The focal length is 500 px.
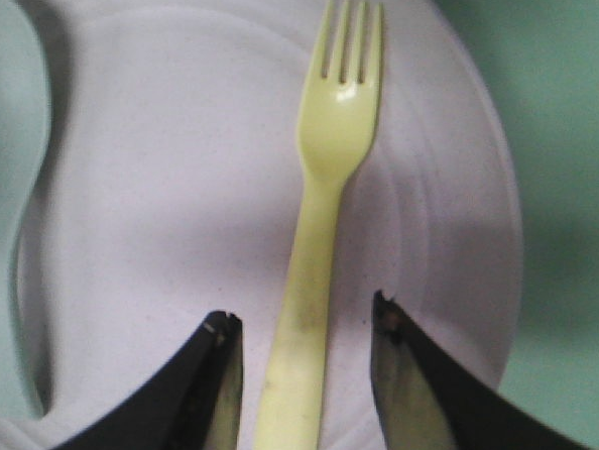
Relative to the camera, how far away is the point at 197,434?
0.08m

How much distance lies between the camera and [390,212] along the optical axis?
6.78 inches

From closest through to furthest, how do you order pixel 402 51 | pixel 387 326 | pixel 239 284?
pixel 387 326 → pixel 402 51 → pixel 239 284

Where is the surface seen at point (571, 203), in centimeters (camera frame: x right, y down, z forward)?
(9.1, -0.7, 16.8)

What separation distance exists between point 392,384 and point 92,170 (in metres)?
0.13

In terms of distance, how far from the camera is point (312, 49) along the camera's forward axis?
0.534ft

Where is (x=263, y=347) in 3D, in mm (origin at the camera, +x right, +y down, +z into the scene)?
(-13, 44, 179)

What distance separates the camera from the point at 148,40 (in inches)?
6.76

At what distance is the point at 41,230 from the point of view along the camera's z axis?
0.18 m

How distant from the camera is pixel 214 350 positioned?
0.09 meters

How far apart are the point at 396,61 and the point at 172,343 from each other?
4.88 inches

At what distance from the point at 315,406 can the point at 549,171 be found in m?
0.11

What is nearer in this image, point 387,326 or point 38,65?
point 387,326

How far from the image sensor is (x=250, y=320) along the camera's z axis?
0.587 ft

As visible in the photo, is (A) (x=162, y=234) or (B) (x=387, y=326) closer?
(B) (x=387, y=326)

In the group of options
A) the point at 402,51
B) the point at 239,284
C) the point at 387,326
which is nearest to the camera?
the point at 387,326

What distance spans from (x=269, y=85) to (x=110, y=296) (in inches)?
3.73

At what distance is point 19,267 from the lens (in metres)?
0.18

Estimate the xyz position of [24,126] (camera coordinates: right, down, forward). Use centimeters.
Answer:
(-9.9, -3.5, 17.8)

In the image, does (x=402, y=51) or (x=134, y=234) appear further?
(x=134, y=234)

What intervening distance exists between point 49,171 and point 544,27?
177 millimetres

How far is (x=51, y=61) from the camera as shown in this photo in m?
0.17

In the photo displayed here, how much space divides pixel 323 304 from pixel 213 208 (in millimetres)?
51
